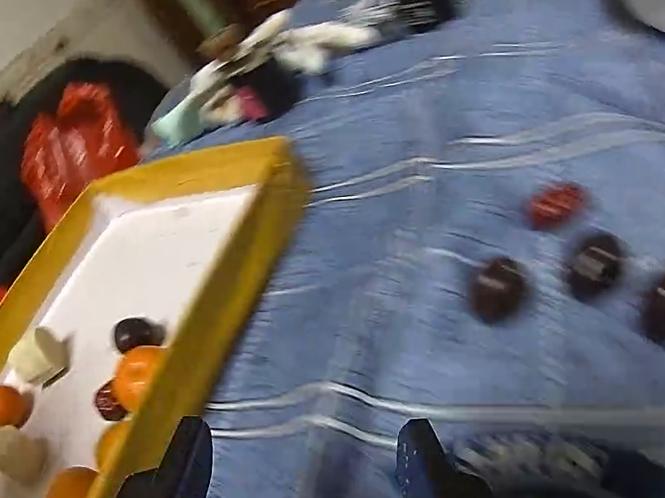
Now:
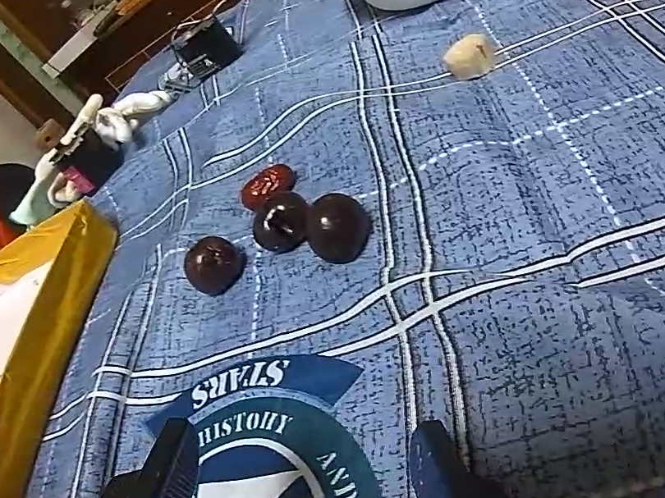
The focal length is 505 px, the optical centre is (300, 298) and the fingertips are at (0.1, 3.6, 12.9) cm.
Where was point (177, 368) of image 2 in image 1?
[435, 409]
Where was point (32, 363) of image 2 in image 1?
[203, 335]
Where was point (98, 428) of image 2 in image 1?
[326, 470]
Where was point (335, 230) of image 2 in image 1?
out of view
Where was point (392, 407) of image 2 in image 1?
out of view
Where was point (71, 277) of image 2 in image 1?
[259, 232]
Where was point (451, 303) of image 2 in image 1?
out of view
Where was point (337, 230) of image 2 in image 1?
out of view
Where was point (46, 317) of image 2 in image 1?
[227, 278]
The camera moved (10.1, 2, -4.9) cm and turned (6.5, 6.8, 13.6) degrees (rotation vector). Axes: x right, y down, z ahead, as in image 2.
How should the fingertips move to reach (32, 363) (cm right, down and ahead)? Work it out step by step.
Match in image 1: (203, 335)
Lens distortion: too large to triangulate
Depth ≈ 28.3 cm
Right of the camera ≈ -16.8 cm
Down from the camera ≈ 4.0 cm
From the fingertips = (right, down, depth) - fingertips = (-16.8, 4.0, 28.3) - (0.1, 3.6, 12.9) = (-16.9, 0.4, 15.4) cm
If I closed now, would that point be between the fingertips? no
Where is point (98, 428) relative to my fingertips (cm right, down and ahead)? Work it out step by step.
Match in image 1: (326, 470)
Lens distortion: too large to triangulate
Depth ≈ 21.8 cm
Right of the camera ≈ -9.5 cm
Down from the camera ≈ 6.1 cm
From the fingertips = (right, down, depth) - fingertips = (-9.5, 6.1, 21.8) - (0.1, 3.6, 12.9) = (-9.6, 2.5, 8.9) cm
If I closed now, would that point be between the fingertips? no
